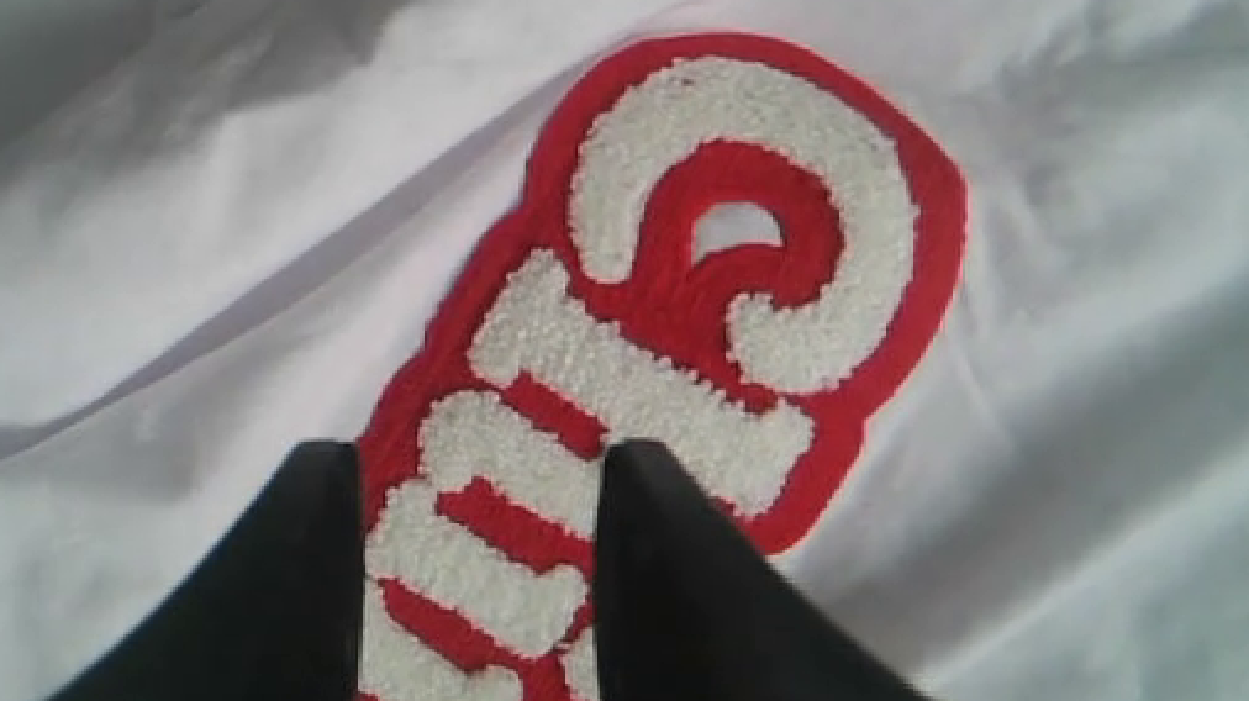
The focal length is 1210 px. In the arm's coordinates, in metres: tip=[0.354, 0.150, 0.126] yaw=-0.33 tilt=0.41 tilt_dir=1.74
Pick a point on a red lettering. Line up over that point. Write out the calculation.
Red lettering: at (677, 314)
Where the gripper would land: (593, 347)
Error right in the image ≈ 0.018 m
Error up in the image ≈ 0.007 m
Image right, in the arm's axes = (cos(yaw), sin(yaw)) = (cos(-0.33), sin(-0.33)) = (0.946, -0.324)
Image up, in the arm's axes = (-sin(yaw), cos(yaw)) = (0.324, 0.946)
Move = error right * image right + error up * image up = 0.018 * (0.946, -0.324) + 0.007 * (0.324, 0.946) = (0.019, 0.001) m
New position = tip + move = (0.354, 0.150) + (0.019, 0.001) = (0.373, 0.151) m
Length of the move = sqrt(0.019^2 + 0.001^2) = 0.019 m
Lined up to begin with (within 0.02 m)? 0.019 < 0.02, so yes
